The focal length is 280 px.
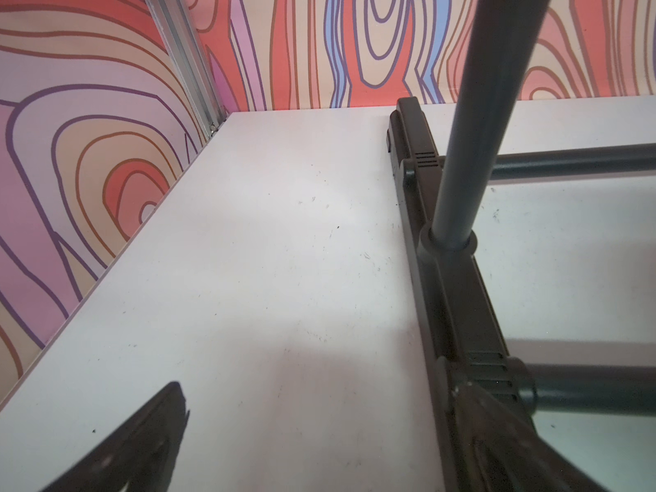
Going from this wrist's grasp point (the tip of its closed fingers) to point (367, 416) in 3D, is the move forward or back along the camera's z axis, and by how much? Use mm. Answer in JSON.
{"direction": "forward", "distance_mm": 60}

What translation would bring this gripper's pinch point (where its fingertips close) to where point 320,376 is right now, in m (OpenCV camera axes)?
(-0.001, 0.026, 0.075)

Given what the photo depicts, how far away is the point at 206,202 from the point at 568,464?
0.999ft

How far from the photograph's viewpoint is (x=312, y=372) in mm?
173

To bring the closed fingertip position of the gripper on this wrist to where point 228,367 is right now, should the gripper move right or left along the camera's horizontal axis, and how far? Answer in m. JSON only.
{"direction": "left", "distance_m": 0.062}

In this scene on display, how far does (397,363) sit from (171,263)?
0.664 ft

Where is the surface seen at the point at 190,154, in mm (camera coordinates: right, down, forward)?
(-218, -136, 424)

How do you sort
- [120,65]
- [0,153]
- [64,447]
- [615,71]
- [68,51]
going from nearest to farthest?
[64,447] < [0,153] < [68,51] < [120,65] < [615,71]

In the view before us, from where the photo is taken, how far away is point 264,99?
17.01 inches

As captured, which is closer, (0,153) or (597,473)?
(597,473)

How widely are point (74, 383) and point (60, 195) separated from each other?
0.566ft

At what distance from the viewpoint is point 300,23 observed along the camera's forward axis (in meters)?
0.357

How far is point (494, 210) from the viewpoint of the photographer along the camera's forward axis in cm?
23.9

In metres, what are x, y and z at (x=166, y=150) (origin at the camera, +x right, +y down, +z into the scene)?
(-0.228, -0.126, 0.376)

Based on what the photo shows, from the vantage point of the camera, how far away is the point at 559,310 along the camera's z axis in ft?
0.600

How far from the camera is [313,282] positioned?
21.3 cm

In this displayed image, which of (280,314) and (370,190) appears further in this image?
(370,190)

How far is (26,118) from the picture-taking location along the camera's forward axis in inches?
8.86

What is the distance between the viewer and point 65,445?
15.9 cm

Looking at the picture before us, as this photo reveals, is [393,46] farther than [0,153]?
Yes

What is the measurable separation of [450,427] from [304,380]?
0.082m

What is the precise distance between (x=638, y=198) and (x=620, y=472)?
20.1 cm

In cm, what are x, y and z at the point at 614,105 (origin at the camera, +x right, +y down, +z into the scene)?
(32.1, -14.8, 32.2)

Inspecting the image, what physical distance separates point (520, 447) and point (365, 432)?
9.9 cm

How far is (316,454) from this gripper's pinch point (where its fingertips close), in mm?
75

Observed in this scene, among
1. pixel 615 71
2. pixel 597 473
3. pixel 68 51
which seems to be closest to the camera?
pixel 597 473

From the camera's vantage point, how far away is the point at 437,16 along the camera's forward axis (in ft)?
1.096
